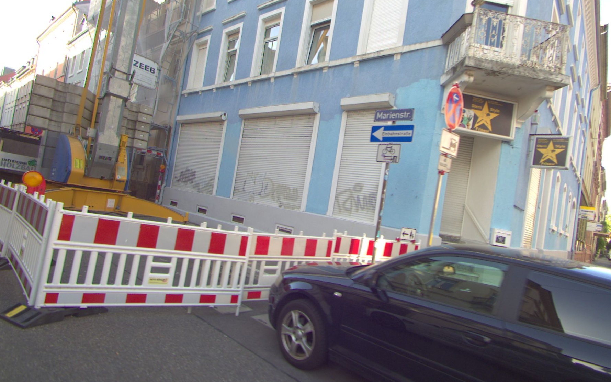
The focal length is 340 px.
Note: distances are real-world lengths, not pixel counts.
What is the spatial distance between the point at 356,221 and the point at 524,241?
4073 mm

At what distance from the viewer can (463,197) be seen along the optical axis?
26.7 feet

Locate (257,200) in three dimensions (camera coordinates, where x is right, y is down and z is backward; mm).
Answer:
(-1482, 291, -10461)

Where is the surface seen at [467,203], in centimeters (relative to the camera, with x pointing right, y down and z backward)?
(388, 29, -800)

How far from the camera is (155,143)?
1593 centimetres

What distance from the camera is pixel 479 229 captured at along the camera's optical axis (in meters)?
7.46

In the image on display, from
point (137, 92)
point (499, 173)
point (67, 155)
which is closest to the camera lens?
point (499, 173)

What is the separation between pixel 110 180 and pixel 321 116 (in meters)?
6.40

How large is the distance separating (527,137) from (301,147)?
545 centimetres

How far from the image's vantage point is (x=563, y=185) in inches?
523

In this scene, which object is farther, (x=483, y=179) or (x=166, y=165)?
(x=166, y=165)

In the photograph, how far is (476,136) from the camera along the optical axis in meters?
8.15

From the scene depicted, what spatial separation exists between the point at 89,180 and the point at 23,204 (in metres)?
5.93

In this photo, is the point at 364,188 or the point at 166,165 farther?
the point at 166,165

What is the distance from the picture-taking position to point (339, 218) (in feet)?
27.1

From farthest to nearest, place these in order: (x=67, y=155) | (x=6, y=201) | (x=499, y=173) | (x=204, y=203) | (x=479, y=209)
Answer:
1. (x=204, y=203)
2. (x=67, y=155)
3. (x=479, y=209)
4. (x=499, y=173)
5. (x=6, y=201)

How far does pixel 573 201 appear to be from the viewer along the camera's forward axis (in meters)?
17.0

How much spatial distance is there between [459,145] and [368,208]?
3.03 m

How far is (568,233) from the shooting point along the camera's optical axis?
15.9m

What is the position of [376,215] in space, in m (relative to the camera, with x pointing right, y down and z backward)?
(1.60, 0.54, -7.61)

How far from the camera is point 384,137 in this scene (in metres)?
5.64

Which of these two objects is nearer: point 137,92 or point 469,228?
point 469,228

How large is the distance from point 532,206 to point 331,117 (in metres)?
5.52
